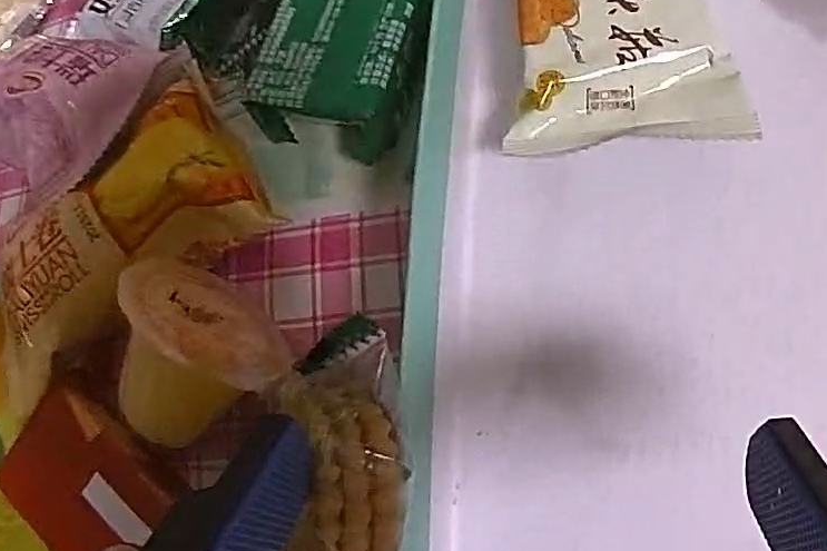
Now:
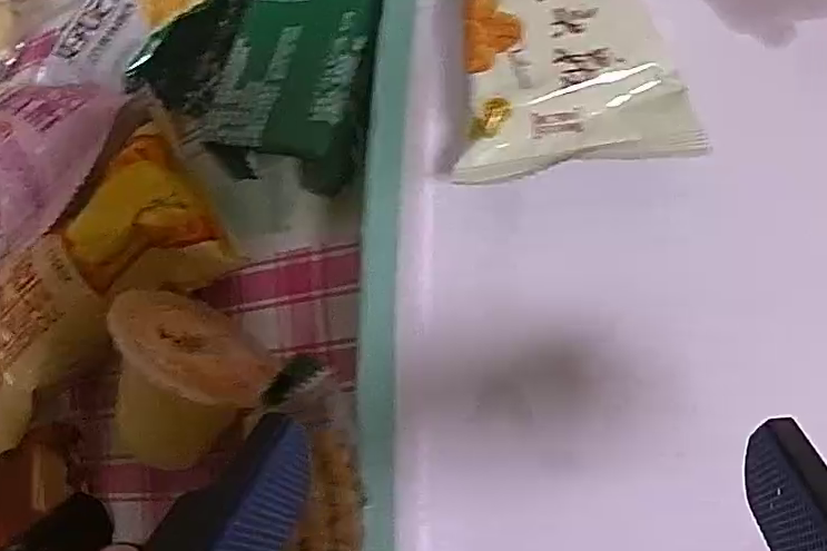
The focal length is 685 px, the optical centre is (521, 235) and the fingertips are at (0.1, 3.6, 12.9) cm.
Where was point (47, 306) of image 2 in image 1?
[72, 264]
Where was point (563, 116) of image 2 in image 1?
[616, 93]
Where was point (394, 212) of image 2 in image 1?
[442, 180]
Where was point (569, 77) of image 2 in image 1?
[624, 54]
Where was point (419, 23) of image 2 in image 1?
out of view
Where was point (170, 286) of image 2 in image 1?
[197, 250]
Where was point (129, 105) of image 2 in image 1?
[165, 62]
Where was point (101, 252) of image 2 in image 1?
[132, 208]
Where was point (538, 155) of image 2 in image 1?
[590, 130]
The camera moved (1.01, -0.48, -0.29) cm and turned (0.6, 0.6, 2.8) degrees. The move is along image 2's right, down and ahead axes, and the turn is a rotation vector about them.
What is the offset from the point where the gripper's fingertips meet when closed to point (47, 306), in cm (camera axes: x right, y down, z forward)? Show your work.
In image 1: (72, 264)
Lens distortion: too large to triangulate
Depth ~ 15.2 cm
Right of the camera ~ -12.8 cm
Down from the camera ~ 1.9 cm
From the fingertips = (right, down, depth) - fingertips = (-12.8, 1.9, 15.2) - (0.1, 3.6, 12.9) = (-12.9, -1.7, 2.3) cm
Is that point where the fingertips would close? no
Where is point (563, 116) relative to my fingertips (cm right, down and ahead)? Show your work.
In image 1: (616, 93)
Lens distortion: small
Without the rotation = (616, 93) rotated by (-0.6, -0.6, -2.8) degrees = (602, 96)
Parallax in x = 602 - 563 = 39 px
Pixels from centre = 602 - 521 = 81 px
Depth = (focal length * move right - pixels from centre * move ahead) / parallax = (685 * 1.01 - 81 * (-0.29)) / 39 = (691.85 - (-23.49)) / 39 = 715.34 / 39 = 18.3 cm
Right of the camera = (x - centre x) * depth / focal length = (563 - 521) * 18.3 / 685 = 1.1 cm
Down from the camera = (y - centre y) * depth / focal length = (116 - 235) * 18.3 / 685 = -3.2 cm
From the fingertips = (right, down, depth) - fingertips = (1.1, -3.2, 18.3) - (0.1, 3.6, 12.9) = (1.0, -6.8, 5.4) cm
Is that point where the fingertips would close? no
